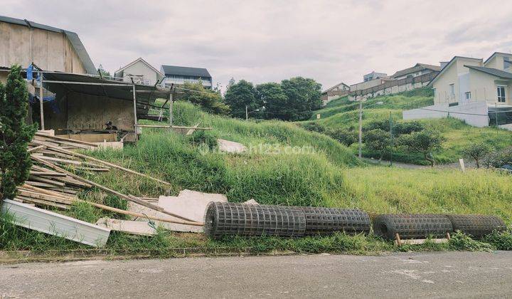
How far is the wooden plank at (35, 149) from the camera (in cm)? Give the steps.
Opposite edges: (27, 151), (45, 146)
True size ≈ 39.3 cm
Apparent size = √((45 - 27)² + (151 - 146)²) = 19 px
Focal length ≈ 340 px
Depth = focal length · true size / apparent size = 340 · 39.3 / 19 = 703.3 cm
